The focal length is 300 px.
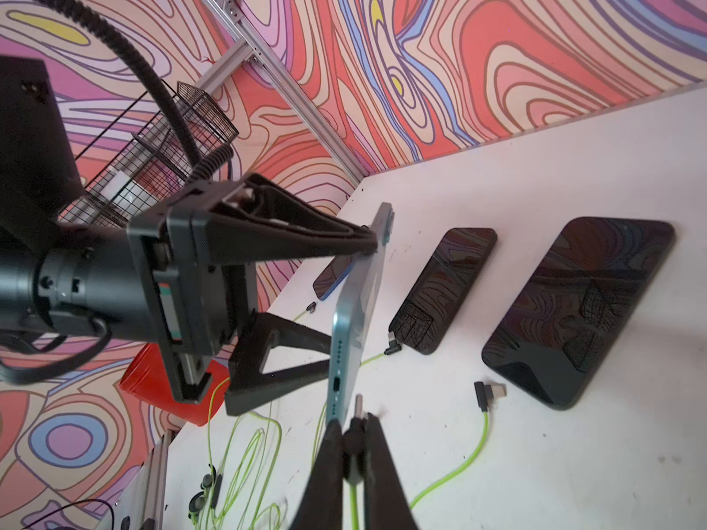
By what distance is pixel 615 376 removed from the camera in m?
0.185

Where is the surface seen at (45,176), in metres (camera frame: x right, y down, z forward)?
(-0.144, -0.039, 0.140)

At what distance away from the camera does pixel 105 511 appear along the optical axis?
0.616 metres

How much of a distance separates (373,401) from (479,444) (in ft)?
0.389

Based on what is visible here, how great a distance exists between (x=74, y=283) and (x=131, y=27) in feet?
2.198

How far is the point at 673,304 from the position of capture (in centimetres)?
18.6

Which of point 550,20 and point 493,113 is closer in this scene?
point 550,20

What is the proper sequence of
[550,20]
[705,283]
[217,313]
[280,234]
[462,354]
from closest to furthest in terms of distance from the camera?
[280,234]
[217,313]
[705,283]
[462,354]
[550,20]

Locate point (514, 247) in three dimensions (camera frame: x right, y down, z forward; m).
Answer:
(0.165, -0.016, 0.304)

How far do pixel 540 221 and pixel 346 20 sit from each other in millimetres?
450

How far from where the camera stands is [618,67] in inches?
12.67

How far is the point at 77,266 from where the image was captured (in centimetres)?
14.7

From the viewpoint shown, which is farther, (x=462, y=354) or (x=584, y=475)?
(x=462, y=354)

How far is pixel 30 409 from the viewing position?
1.797ft

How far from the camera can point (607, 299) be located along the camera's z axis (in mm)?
208

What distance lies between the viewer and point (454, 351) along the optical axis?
0.913 ft

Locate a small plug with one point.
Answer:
(358, 406)

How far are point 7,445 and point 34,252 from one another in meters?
0.681
